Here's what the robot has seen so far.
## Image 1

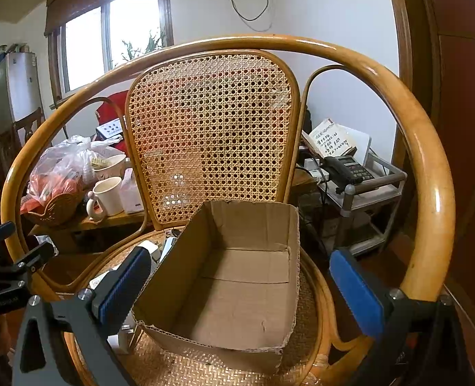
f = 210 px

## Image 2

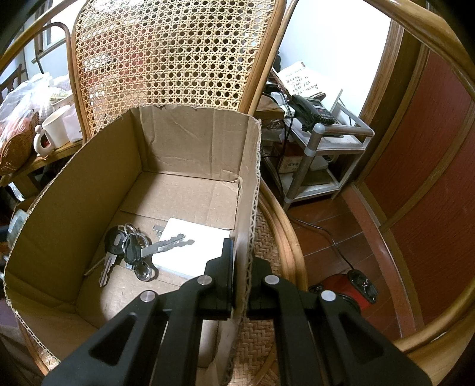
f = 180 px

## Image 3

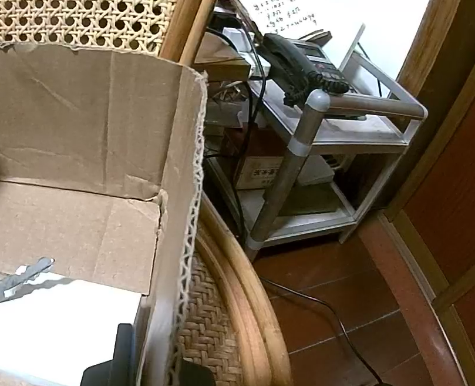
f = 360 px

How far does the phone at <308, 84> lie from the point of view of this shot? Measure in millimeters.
549 mm
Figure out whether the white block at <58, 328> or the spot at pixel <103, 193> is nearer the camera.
the white block at <58, 328>
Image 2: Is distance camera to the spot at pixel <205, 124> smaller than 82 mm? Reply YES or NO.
NO
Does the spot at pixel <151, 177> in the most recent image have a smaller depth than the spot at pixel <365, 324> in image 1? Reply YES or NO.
NO
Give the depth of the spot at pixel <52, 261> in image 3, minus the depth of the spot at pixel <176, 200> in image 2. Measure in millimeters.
-43 mm
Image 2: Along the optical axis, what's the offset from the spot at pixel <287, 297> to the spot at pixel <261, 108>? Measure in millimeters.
361 mm
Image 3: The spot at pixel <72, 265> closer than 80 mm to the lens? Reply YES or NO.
NO
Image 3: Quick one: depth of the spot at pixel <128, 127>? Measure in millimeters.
202 mm
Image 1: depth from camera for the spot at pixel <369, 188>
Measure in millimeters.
586 mm
